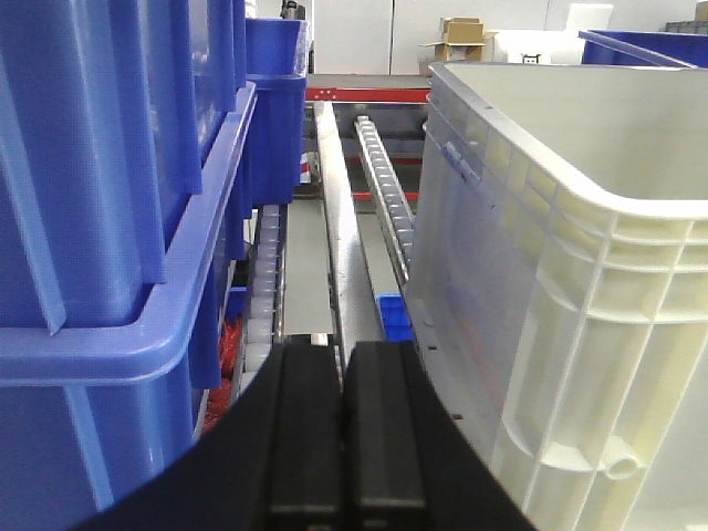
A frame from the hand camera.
Tell me: the point at (126, 113) or the point at (678, 402), which is nearer the camera?
1. the point at (678, 402)
2. the point at (126, 113)
Answer: 2. the point at (126, 113)
Estimate the distance between the camera and the point at (570, 254).
1. 5 in
2. 9 in
3. 1 in
4. 2 in
Answer: 2. 9 in
Which is further off, the point at (617, 194) or the point at (95, 445)?
1. the point at (617, 194)
2. the point at (95, 445)
Answer: 1. the point at (617, 194)
what is distance between the point at (126, 113) and the point at (678, 402)
1. 4 in
2. 11 in
3. 7 in
Answer: 2. 11 in
